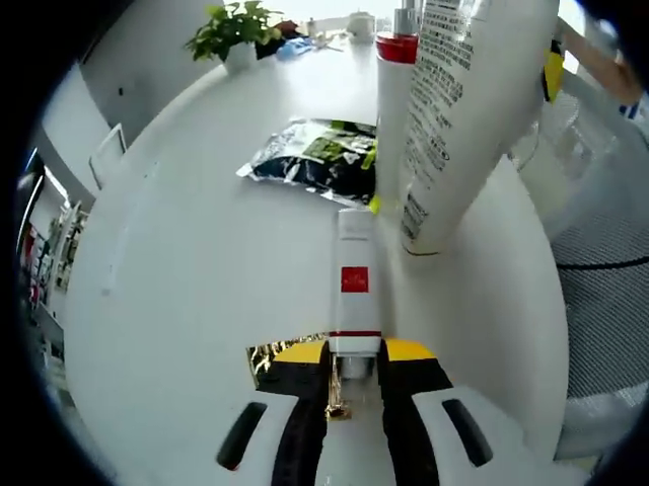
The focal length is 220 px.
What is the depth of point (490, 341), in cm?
11.8
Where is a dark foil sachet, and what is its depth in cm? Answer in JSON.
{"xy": [318, 156], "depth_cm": 20.1}
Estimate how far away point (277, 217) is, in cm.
17.9
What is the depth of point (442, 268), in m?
0.146
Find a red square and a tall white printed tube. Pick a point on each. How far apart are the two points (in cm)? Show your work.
Red square: pixel (355, 268), depth: about 12.4 cm
Tall white printed tube: pixel (466, 111), depth: about 4.1 cm
Offset in the image plane: about 5.4 cm
Depth offset = 12.4 - 4.1 = 8.3 cm
Distance = sqrt(offset in the image plane^2 + depth offset^2) = sqrt(5.4^2 + 8.3^2) = 9.9 cm
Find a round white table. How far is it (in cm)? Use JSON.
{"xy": [183, 284], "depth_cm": 16.0}
